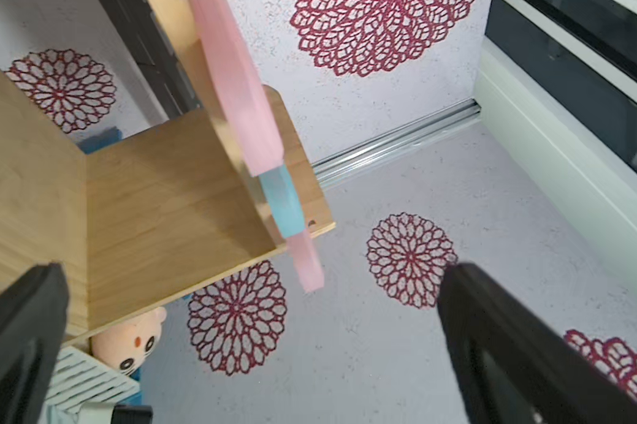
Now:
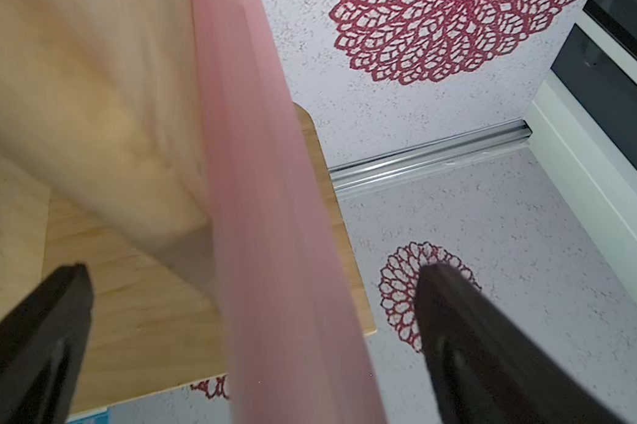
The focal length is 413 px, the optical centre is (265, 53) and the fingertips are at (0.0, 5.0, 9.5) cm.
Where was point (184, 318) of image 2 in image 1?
[200, 240]
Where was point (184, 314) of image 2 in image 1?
[200, 237]
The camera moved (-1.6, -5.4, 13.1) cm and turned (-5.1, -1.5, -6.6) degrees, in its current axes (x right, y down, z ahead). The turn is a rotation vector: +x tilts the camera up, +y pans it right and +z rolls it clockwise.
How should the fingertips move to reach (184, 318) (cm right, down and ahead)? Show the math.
Match in image 1: (200, 240)
Lens distortion: small
Without the rotation = (200, 240) rotated by (5.1, 1.5, 6.6) degrees = (195, 189)
Shift in y = 189 - 318 = -129 px
Pixels from centre = 189 - 53 = 136 px
Depth = (focal length * move down - pixels from centre * move ahead) / shift = (413 * (-5.4) - 136 * 13.1) / (-129) = (-2230.2 - 1781.6) / (-129) = -4011.8 / (-129) = 31.1 cm
Right of the camera: about -6.1 cm
Down from the camera: about 18.8 cm
From the fingertips = (right, down, depth) - fingertips = (-6.1, 18.8, 31.1) - (0.0, 5.0, 9.5) = (-6.1, 13.8, 21.6) cm
Is that point where the fingertips would close? no
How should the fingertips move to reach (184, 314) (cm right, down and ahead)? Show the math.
Match in image 1: (200, 237)
Lens distortion: small
Without the rotation = (200, 237) rotated by (5.1, 1.5, 6.6) degrees = (195, 186)
Shift in y = 186 - 314 = -128 px
Pixels from centre = 186 - 53 = 133 px
Depth = (focal length * move down - pixels from centre * move ahead) / shift = (413 * (-5.4) - 133 * 13.1) / (-128) = (-2230.2 - 1742.3) / (-128) = -3972.5 / (-128) = 31.0 cm
Right of the camera: about -6.0 cm
Down from the camera: about 18.4 cm
From the fingertips = (right, down, depth) - fingertips = (-6.0, 18.4, 31.0) - (0.0, 5.0, 9.5) = (-6.0, 13.4, 21.5) cm
Is that point where the fingertips would close? no
